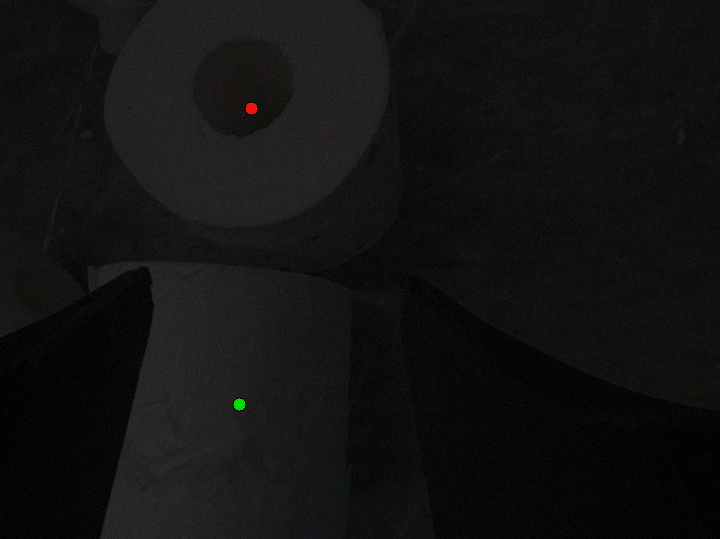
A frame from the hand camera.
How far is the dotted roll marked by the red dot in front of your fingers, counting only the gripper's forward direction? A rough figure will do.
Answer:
11 centimetres
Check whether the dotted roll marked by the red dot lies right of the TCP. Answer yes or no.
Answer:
no
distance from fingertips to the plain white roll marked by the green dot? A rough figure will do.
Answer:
7 centimetres
